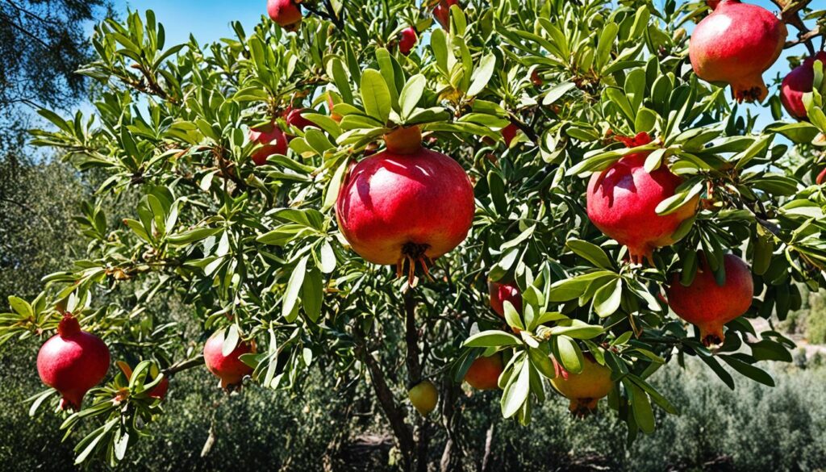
Is the green leaf located at x=294, y=287 further away from the camera than the spot at x=767, y=232?
no
So how far away from us is the ripe red pomegranate located at x=405, y=204 in this picture, in centimetres?
51.6 cm
how far away is the ripe red pomegranate located at x=405, y=204 from the green leaf located at x=294, y=287
(in centimetres)
12.6 cm
The spot at x=521, y=249 vs the spot at x=424, y=207: is the first one farther from the camera?
yes
Where along the depth axis is the spot at x=725, y=293, counting from the camera, in centimetres?
68.0 cm
how far is the spot at x=725, y=293 from the spot at x=767, y=232 in real life
(in centimetres)
6.9 cm
Give me the direct distance from the spot at x=424, y=207 to the spot at x=521, y=249. (in centimetres)
25.7 cm
